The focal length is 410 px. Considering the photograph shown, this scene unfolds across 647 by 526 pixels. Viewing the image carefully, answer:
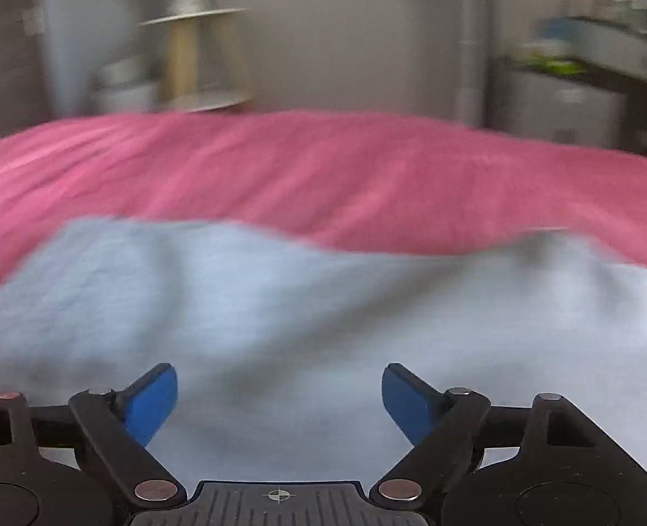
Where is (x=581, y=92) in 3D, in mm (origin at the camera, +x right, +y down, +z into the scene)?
(902, -582, 1137)

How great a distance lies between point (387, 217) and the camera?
346 mm

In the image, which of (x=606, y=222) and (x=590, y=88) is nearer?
(x=606, y=222)

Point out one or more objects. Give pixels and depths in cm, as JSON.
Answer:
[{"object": "pants", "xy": [276, 314], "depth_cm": 22.8}, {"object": "wooden side table", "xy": [198, 53], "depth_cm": 184.8}, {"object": "pink bedspread", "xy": [276, 170], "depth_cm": 42.4}]

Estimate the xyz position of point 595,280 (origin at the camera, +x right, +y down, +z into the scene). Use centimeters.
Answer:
(17.1, 1.0, 21.8)

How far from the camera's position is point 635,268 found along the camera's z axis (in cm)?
21.1

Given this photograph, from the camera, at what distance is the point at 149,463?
0.065 m

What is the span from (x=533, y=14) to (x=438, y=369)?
1.747 m

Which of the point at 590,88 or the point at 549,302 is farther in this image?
the point at 590,88

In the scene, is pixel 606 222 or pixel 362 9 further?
pixel 362 9

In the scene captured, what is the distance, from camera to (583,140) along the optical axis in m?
1.228

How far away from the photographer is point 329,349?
207 mm

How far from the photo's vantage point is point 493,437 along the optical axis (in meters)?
0.083

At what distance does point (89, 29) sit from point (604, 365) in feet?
8.497

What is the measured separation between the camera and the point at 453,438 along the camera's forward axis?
77 mm

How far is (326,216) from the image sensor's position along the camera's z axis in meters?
0.349

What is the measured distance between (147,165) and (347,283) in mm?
318

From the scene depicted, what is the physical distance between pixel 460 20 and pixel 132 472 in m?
1.894
